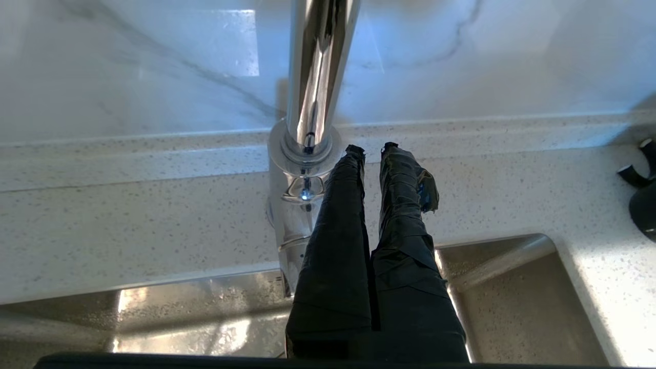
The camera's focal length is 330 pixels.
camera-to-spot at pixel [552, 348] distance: 32.8 cm.
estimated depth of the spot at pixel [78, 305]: 27.0 cm.
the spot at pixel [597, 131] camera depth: 33.5 cm.
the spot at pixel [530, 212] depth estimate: 32.0 cm.
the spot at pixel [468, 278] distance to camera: 43.6 cm.
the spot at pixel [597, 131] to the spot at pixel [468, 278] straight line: 22.1 cm.
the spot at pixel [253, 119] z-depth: 26.3 cm.
